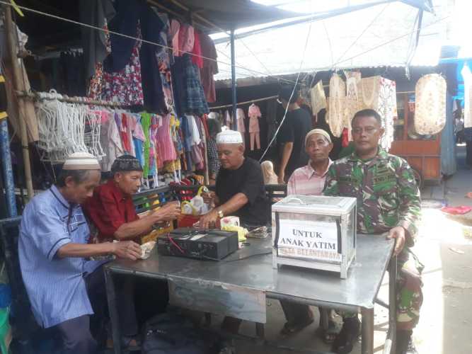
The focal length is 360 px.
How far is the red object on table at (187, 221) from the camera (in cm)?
321.7
